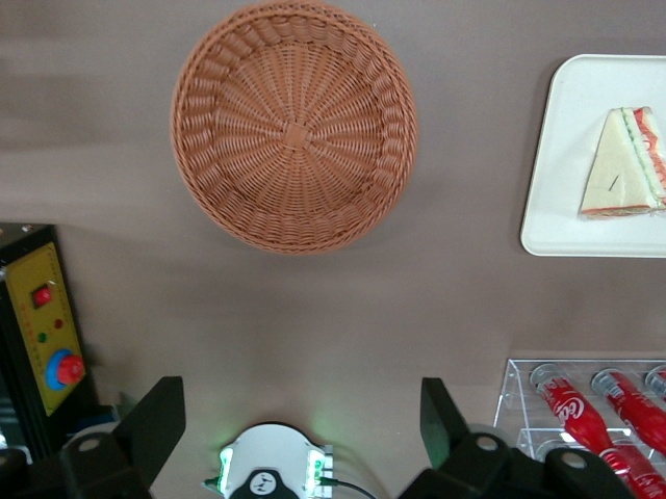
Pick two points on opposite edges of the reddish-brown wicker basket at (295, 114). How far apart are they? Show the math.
Real size ≈ 28.6 cm
Edge pixels: (172, 126), (416, 126)
Size in pixels = 416 - 172 = 244 px
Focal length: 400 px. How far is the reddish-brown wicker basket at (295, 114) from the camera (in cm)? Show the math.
Distance from the camera = focal length * real size / size in pixels = 400 * 28.6 / 244 = 46.9 cm
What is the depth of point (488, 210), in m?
0.572
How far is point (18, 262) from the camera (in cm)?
50.6
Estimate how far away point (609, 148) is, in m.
0.524
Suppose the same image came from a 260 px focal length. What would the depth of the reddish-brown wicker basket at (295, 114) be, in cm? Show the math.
Distance from the camera = focal length * real size / size in pixels = 260 * 28.6 / 244 = 30.5 cm
